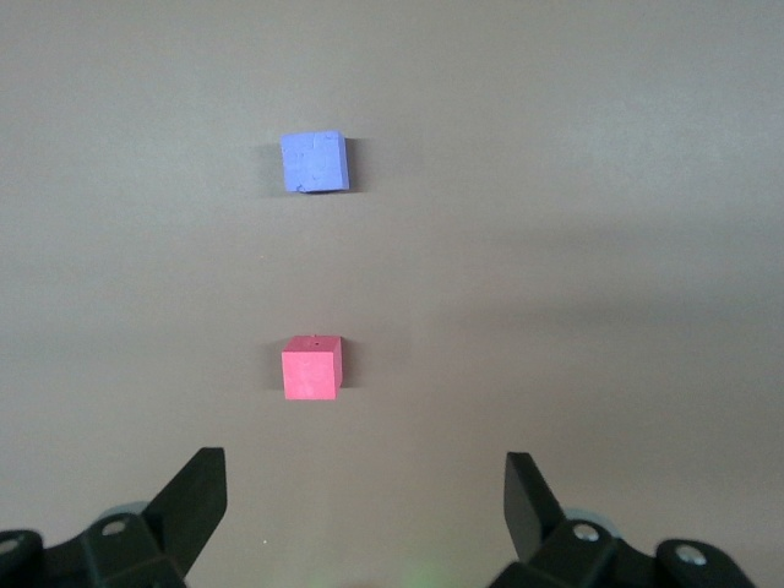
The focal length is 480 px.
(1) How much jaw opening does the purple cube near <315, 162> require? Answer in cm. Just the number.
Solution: 6.8
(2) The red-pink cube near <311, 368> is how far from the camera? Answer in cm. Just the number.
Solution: 54.6
